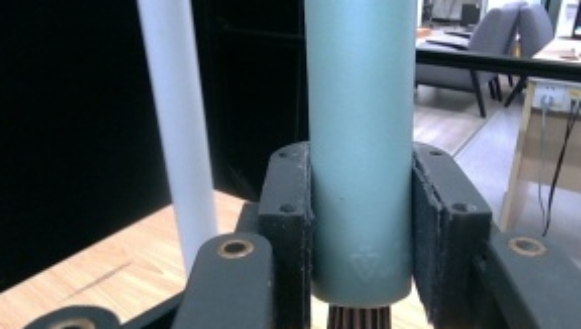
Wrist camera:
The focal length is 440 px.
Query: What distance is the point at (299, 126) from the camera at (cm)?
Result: 152.6 centimeters
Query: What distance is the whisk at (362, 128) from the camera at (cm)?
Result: 8.5 centimeters
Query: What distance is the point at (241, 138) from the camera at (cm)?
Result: 168.3 centimeters
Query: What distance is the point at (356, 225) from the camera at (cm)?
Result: 8.8 centimeters
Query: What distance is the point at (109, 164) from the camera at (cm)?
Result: 137.4 centimeters
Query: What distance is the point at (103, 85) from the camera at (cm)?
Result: 128.8 centimeters
